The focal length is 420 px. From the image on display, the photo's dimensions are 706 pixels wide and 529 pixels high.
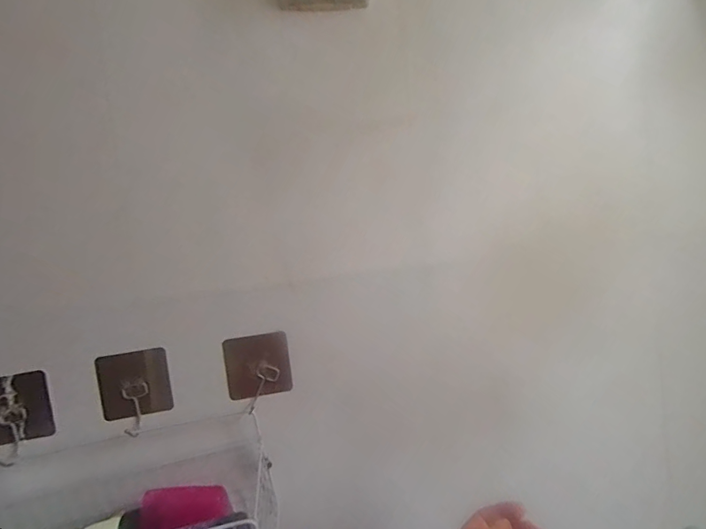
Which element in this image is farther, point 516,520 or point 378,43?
point 378,43

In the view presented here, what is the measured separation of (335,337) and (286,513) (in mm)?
207

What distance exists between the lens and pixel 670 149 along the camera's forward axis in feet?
1.615

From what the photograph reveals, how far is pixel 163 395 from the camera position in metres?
0.440

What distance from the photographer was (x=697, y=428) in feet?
1.773

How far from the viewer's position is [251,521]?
34.8 cm

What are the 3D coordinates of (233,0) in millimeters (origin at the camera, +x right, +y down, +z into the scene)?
(-116, -259, 417)

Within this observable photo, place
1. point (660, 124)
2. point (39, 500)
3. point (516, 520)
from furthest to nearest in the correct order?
point (660, 124) → point (39, 500) → point (516, 520)

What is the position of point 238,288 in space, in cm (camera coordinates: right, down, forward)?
(-11.9, 2.5, 44.5)

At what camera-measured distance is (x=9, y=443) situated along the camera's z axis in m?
0.428

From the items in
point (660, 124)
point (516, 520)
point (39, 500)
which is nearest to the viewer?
point (516, 520)

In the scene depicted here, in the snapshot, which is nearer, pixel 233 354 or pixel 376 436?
pixel 233 354

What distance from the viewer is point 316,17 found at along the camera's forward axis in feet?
1.435

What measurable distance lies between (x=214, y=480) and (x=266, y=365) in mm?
130

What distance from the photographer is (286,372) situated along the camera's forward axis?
453 millimetres

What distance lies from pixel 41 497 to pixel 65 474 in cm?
3.5

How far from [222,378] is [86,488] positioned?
0.164 meters

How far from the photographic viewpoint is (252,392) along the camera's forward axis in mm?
449

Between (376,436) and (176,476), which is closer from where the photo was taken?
(176,476)

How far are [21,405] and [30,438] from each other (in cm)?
3.4

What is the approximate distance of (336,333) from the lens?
19.59 inches

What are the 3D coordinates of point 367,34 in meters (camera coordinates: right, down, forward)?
(0.017, -0.245, 0.445)

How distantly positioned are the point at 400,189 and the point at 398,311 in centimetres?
15.4
